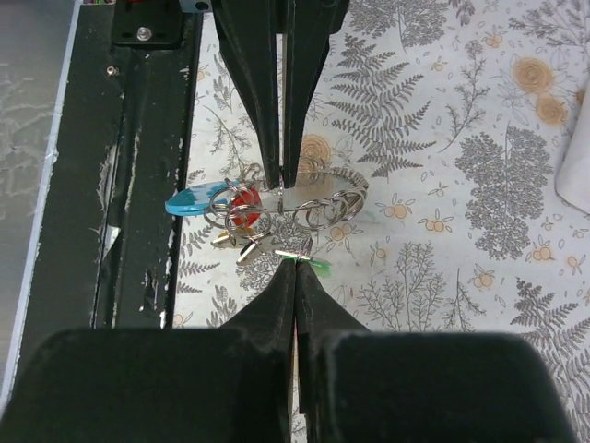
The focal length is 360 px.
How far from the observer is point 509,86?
350 millimetres

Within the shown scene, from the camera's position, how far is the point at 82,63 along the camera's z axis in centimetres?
35.7

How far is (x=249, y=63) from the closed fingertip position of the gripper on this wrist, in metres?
0.082

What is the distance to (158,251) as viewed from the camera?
0.317 m

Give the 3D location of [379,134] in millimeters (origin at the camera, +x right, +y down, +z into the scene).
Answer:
(76, -86, 340)

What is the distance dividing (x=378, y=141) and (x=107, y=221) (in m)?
0.258

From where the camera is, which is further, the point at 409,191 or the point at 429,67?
the point at 429,67

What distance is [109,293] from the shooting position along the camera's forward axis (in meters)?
0.308

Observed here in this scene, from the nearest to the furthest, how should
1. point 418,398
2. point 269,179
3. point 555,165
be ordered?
point 418,398 → point 269,179 → point 555,165

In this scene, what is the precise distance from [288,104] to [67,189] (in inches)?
10.93

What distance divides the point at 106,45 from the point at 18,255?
0.219 metres

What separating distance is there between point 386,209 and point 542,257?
0.142m

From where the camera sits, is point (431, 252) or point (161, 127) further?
point (161, 127)

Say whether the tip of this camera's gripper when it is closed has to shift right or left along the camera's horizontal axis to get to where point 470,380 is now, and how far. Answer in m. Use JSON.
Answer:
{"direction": "right", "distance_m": 0.016}

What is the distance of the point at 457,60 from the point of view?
357 millimetres

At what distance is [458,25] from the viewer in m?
0.366

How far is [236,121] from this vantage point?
1.131 ft

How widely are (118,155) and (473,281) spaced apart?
1.119ft

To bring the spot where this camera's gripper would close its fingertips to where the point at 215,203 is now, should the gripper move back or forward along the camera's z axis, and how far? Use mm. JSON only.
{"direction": "forward", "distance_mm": 40}

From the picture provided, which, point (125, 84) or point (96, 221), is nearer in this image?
point (96, 221)

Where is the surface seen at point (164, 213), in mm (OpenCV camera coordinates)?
(-120, -11, 325)

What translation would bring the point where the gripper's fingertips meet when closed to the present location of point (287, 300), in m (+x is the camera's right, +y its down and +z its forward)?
(-0.002, 0.002, -0.049)

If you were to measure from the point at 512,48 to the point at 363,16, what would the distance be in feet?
0.503

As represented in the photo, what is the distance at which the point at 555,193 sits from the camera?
326 millimetres

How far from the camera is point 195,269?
0.314 meters

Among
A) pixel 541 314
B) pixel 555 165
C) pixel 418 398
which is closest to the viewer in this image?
pixel 418 398

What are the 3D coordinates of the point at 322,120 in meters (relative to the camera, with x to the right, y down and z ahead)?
(0.023, -0.100, 0.344)
